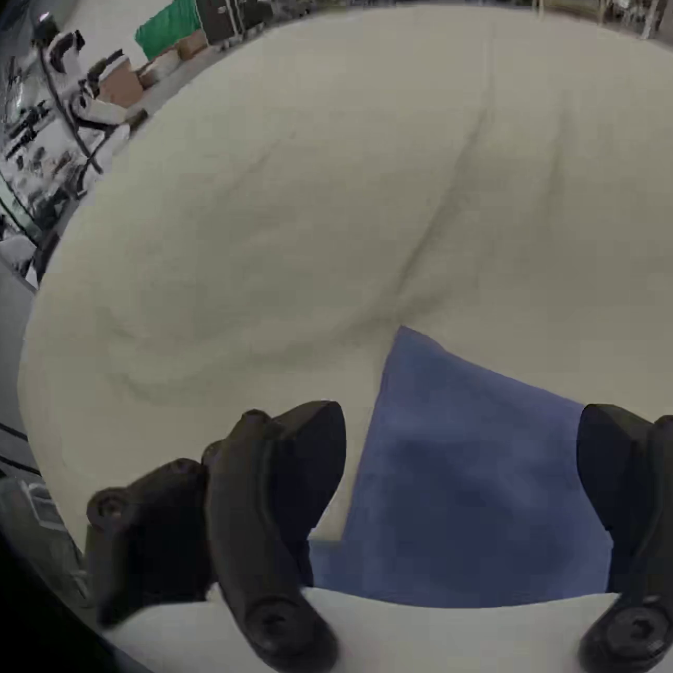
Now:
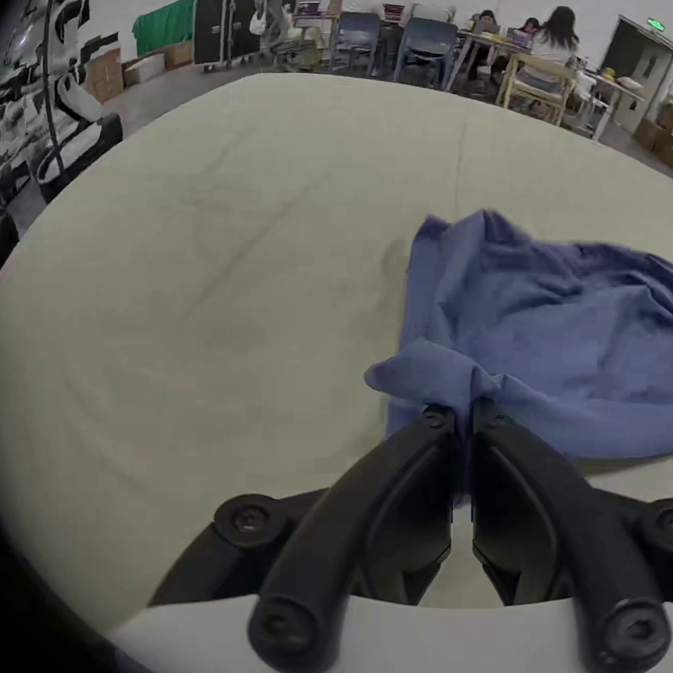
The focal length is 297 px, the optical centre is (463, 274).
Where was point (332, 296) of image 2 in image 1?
[361, 189]
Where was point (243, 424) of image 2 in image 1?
[255, 350]
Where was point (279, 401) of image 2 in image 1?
[296, 316]
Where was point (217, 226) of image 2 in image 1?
[235, 155]
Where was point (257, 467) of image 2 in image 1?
[269, 401]
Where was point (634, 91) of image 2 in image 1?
out of view
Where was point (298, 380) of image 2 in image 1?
[320, 287]
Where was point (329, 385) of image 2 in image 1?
[357, 287]
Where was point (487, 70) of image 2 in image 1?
out of view
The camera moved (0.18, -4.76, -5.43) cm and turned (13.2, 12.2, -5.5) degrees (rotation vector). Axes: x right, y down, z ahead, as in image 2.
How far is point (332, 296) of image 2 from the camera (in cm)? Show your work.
Match in image 1: (361, 189)
Lens distortion: too large to triangulate
Depth ≈ 25.8 cm
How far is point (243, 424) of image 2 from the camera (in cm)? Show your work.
Match in image 1: (255, 350)
Lens distortion: too large to triangulate
Depth ≈ 15.9 cm
